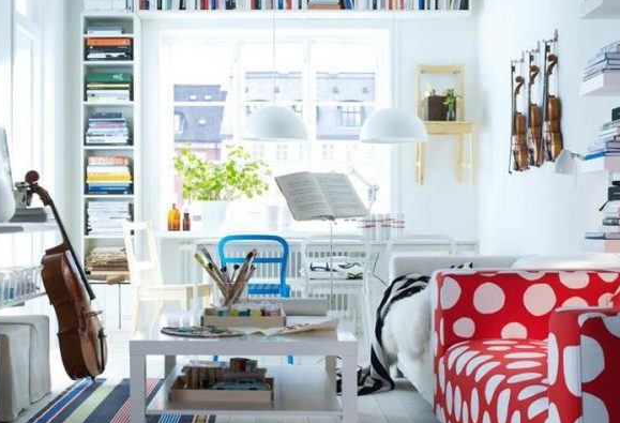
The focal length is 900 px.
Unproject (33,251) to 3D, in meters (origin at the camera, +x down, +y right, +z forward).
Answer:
(0.26, -1.84, 5.96)

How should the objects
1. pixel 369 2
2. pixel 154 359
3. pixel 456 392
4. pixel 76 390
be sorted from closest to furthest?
pixel 456 392, pixel 76 390, pixel 154 359, pixel 369 2

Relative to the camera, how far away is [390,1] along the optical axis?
22.1 ft

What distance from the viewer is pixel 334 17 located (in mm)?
6907

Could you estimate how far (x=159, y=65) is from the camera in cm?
694

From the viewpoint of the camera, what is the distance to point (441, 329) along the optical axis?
317 centimetres

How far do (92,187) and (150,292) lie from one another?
1.28 metres

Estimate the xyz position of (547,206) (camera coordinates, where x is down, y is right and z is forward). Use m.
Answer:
(-0.03, 1.32, 5.05)

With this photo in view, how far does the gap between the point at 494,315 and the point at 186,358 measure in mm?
2444

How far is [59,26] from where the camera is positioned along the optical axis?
6.50 metres

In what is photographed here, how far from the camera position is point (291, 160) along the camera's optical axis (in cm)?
712

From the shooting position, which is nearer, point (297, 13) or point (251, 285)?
point (251, 285)

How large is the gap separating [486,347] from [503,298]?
12.1 inches

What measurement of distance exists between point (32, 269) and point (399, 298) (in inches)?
69.0

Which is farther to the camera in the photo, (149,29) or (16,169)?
(149,29)

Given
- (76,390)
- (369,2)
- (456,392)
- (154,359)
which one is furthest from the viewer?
(369,2)

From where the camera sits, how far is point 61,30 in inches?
259

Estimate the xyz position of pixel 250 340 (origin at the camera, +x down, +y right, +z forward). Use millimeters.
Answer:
(413, -193, 2899)

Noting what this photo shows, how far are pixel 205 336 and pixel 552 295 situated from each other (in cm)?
122

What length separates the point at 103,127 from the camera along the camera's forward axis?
6.66 metres

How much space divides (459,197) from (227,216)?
1780mm

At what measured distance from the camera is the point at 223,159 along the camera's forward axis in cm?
705

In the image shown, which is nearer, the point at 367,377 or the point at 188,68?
the point at 367,377
